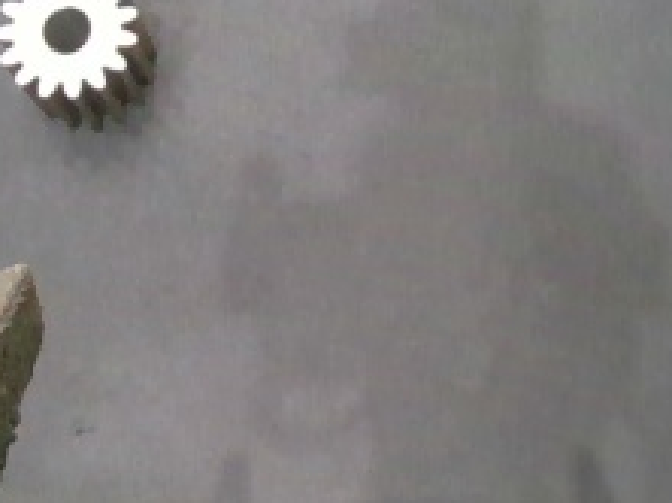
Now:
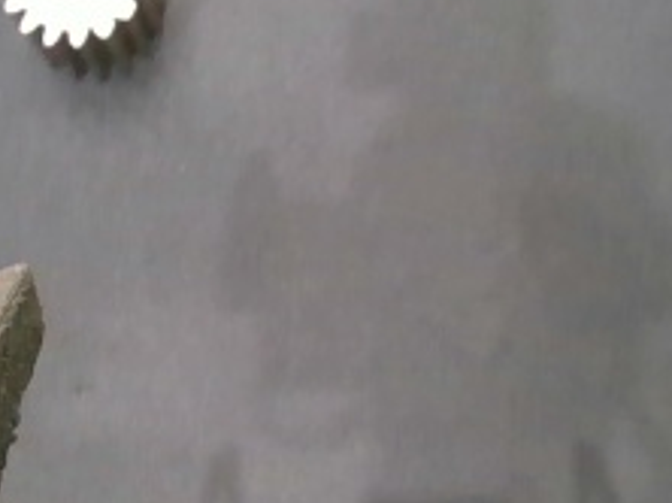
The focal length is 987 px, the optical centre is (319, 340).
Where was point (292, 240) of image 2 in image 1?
[285, 281]
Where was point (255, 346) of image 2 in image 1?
[252, 386]
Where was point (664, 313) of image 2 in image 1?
[651, 345]
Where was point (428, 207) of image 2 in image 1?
[418, 245]
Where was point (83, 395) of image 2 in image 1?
[84, 437]
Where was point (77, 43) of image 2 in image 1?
[71, 94]
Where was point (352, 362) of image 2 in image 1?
[347, 399]
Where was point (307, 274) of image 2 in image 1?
[301, 313]
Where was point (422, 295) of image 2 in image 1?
[414, 332]
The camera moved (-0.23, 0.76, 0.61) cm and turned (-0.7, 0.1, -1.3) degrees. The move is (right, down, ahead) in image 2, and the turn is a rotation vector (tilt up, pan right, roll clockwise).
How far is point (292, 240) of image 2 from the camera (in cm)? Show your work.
In image 1: (285, 281)
Lens distortion: small
With the camera's turn undone = (285, 281) rotated by (0.7, -0.1, 1.3) degrees = (285, 268)
Disparity in y = 268 - 240 = 28 px
Pixels from centre = 268 - 340 = -72 px
Depth = (focal length * move down - pixels from centre * move ahead) / disparity = (987 * 0.76 - (-72) * 0.61) / 28 = (750.12 - (-43.92)) / 28 = 794.04 / 28 = 28.4 cm
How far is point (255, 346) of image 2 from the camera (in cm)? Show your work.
In image 1: (252, 386)
Lens distortion: small
With the camera's turn undone = (252, 386) rotated by (0.7, -0.1, 1.3) degrees = (249, 372)
Disparity in y = 372 - 346 = 26 px
Pixels from centre = 372 - 340 = 32 px
Depth = (focal length * move down - pixels from centre * move ahead) / disparity = (987 * 0.76 - 32 * 0.61) / 26 = (750.12 - 19.52) / 26 = 730.6 / 26 = 28.1 cm
